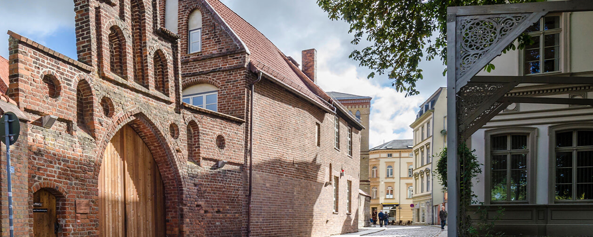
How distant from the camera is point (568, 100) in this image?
1152 cm

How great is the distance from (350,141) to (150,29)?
1706 centimetres

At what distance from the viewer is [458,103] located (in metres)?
7.37

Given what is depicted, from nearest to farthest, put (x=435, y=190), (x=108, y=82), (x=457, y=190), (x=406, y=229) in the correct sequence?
1. (x=457, y=190)
2. (x=108, y=82)
3. (x=406, y=229)
4. (x=435, y=190)

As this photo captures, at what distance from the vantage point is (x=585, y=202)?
14.5 m

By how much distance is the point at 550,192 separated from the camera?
1479cm

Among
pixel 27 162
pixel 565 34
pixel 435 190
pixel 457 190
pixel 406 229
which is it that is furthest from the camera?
pixel 435 190

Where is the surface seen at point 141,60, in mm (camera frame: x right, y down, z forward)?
(-3644, -1370, 12275)

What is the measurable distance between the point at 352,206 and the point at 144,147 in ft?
55.2

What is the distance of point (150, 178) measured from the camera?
12.8 meters

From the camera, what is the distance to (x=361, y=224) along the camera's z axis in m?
33.8

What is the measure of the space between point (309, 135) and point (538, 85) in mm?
8609

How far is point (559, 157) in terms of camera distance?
1500 cm

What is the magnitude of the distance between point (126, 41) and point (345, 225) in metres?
17.4

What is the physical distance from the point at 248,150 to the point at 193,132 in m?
2.53

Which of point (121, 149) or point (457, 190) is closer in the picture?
point (457, 190)

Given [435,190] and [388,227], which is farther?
[435,190]

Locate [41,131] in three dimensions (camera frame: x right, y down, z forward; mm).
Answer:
(-4446, 221, 8952)

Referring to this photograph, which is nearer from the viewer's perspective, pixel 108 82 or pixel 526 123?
pixel 108 82

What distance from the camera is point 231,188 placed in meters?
15.3

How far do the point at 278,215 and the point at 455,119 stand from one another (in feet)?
37.4

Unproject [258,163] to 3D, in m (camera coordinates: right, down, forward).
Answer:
(-1.21, 1.40, 16.71)

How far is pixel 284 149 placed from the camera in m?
18.6
